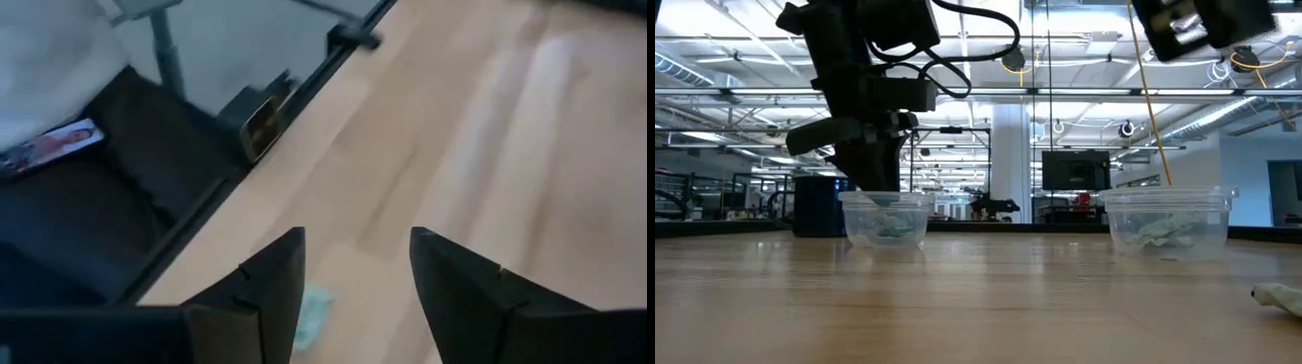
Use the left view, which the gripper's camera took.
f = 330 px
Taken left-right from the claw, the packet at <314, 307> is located 0.018 meters to the left.
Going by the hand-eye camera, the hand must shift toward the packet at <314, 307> down.
